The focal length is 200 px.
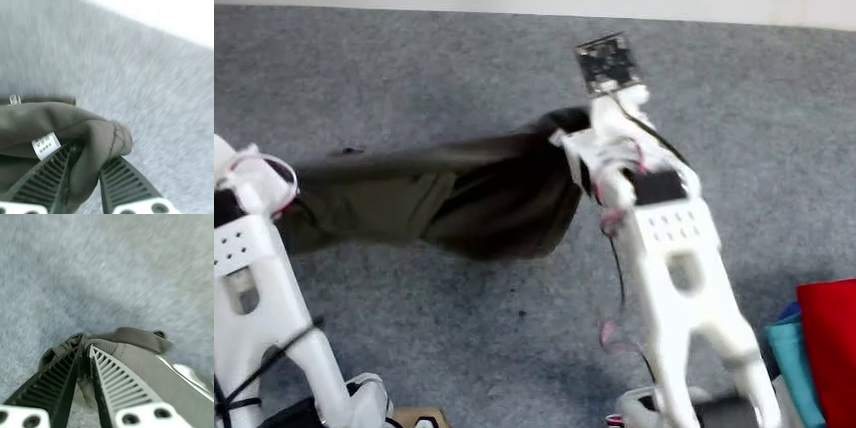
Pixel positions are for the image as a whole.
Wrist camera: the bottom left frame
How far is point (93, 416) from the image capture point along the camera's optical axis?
227 millimetres

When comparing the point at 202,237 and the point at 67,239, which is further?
the point at 202,237

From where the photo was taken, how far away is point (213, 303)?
0.296m

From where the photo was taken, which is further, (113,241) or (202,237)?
(202,237)

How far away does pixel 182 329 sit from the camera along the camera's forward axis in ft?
0.907

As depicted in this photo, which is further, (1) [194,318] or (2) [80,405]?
(1) [194,318]

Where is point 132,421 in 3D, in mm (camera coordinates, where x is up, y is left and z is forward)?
(-36, -9, 74)

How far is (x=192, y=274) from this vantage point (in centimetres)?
29.9

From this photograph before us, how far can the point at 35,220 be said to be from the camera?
0.856 ft

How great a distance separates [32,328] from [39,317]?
1.6 centimetres

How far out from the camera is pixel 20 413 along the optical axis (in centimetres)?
6.9

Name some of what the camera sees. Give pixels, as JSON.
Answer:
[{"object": "olive shirt", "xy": [130, 341]}]

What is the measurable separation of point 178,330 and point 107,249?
145 mm

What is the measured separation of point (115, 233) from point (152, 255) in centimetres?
6.0

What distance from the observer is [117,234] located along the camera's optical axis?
0.285 m

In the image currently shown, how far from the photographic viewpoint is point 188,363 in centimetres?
26.7

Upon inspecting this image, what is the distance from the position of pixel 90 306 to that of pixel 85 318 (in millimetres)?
17

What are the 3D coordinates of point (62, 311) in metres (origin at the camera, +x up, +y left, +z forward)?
(0.012, 0.054, 0.244)
